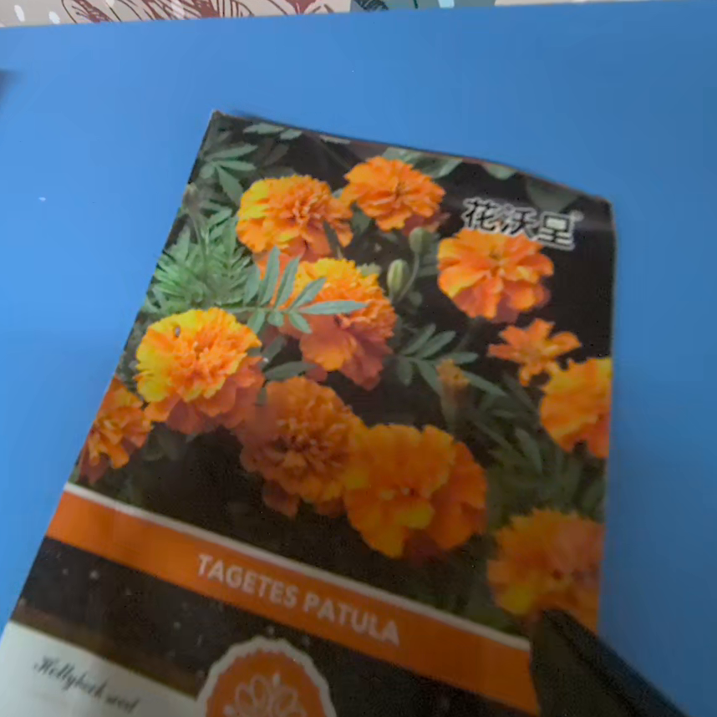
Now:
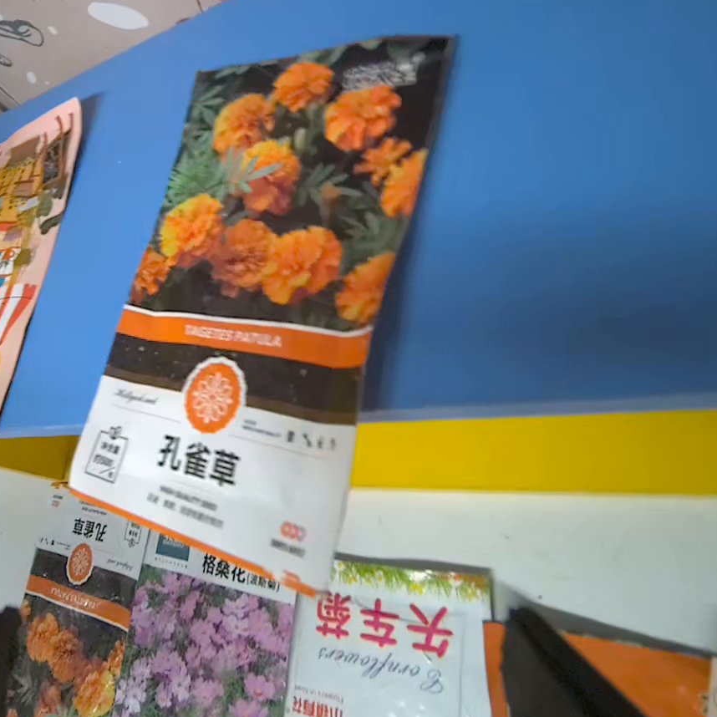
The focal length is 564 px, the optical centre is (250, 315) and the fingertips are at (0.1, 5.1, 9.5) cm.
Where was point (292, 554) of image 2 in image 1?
out of view
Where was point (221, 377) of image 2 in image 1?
[284, 684]
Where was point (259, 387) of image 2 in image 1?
out of view
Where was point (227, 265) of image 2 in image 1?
[270, 450]
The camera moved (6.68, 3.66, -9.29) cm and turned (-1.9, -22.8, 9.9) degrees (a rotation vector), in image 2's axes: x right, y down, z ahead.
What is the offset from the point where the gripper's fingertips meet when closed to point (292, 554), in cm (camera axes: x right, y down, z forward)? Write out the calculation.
Same point in image 1: out of view, so can't triangulate
Depth: about 15.5 cm
Right of the camera: about 1.2 cm
Down from the camera: about 6.1 cm
Offset = (right, down, depth) - fingertips = (1.2, 6.1, 15.5) - (0.1, 5.1, 9.5) = (1.1, 1.0, 6.0) cm
If I closed now, would that point be between the fingertips? no
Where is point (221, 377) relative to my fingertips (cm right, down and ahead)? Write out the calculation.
Same point in image 1: (284, 684)
Lens distortion: small
Without the rotation = (284, 684) rotated by (1.9, 22.8, -9.9) degrees = (597, 673)
Parallax in x = 597 - 221 = 376 px
Pixels from centre = 597 - 250 = 347 px
Depth = (focal length * move right - pixels from centre * move ahead) / parallax = (564 * 6.68 - 347 * (-9.29)) / 376 = (3767.52 - (-3223.63)) / 376 = 6991.15 / 376 = 18.6 cm
Right of the camera: about -0.9 cm
Down from the camera: about 1.9 cm
Offset = (right, down, depth) - fingertips = (-0.9, 1.9, 18.6) - (0.1, 5.1, 9.5) = (-1.0, -3.2, 9.1) cm
If I closed now, would that point be between the fingertips? no
